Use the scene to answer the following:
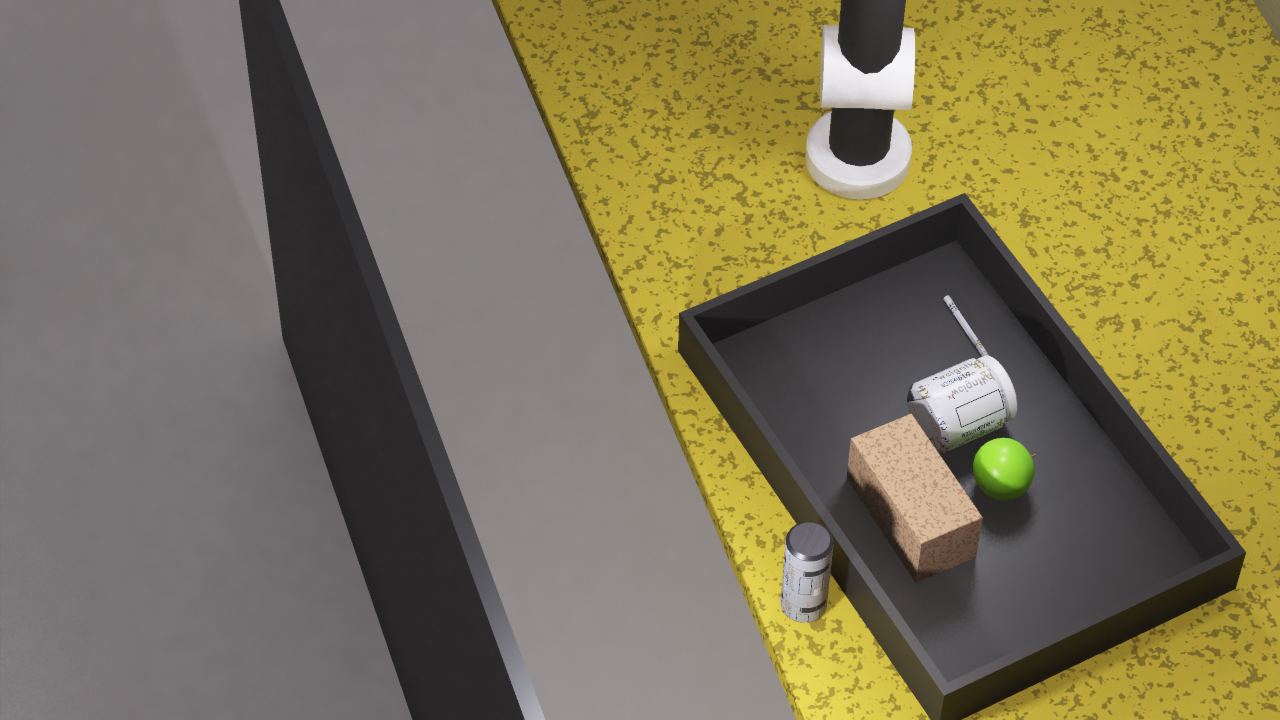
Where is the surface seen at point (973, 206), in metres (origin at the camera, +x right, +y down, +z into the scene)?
(0.408, -0.188, 3.890)

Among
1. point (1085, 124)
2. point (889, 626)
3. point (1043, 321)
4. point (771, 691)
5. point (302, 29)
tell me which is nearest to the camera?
point (889, 626)

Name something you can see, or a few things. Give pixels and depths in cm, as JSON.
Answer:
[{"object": "can", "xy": [806, 571], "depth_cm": 352.4}, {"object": "jar", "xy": [963, 402], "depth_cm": 369.6}]

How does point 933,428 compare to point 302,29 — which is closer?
point 933,428

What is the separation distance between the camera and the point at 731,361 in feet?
12.57

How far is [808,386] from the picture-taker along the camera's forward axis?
3.81 meters

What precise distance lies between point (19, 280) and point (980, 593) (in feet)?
5.87

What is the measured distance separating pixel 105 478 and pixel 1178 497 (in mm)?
1652

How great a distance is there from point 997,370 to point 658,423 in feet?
3.25

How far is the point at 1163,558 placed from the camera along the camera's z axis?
144.37 inches

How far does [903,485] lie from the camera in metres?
3.62

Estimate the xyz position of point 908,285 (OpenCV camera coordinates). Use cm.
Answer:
(33.0, -9.1, 390.7)

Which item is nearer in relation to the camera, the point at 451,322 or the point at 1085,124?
the point at 1085,124

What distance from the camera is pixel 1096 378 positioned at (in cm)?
373.8

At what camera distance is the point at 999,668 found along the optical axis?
349.0 centimetres

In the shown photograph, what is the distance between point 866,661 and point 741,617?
2.805ft

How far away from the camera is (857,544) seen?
367.4 cm

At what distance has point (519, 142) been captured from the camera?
4.96m
